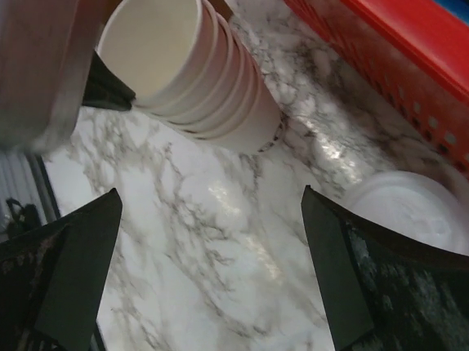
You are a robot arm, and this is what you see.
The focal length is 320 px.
(1) Left or right of the gripper: the round white lid at pixel x=405, y=207?
Solution: right
